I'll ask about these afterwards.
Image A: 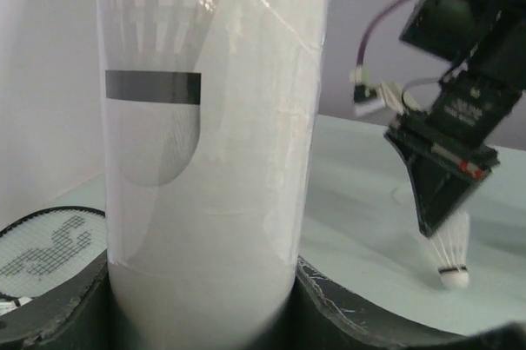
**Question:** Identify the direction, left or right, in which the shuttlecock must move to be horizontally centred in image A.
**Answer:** left

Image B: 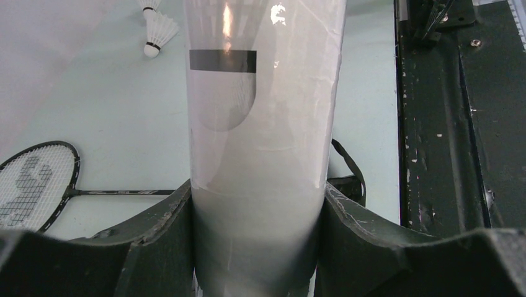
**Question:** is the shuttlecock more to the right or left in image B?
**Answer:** left

